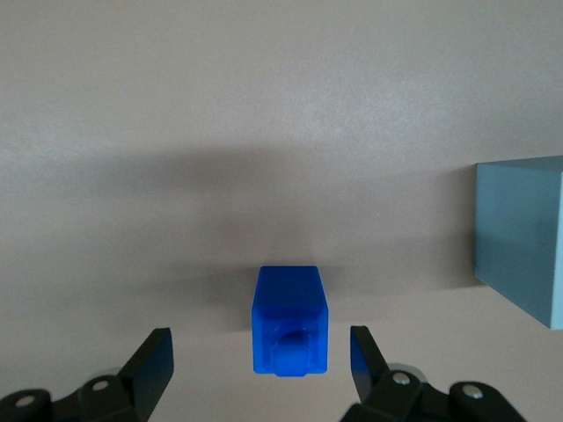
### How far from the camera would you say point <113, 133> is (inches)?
Approximately 9.7 in.

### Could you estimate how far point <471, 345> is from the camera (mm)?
About 281 mm from the camera.

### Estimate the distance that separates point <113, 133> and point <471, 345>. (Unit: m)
Straight line: 0.331 m.

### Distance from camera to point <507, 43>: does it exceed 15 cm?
yep

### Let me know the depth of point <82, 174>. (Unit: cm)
25.3 cm or so.

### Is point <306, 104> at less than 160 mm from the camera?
nope

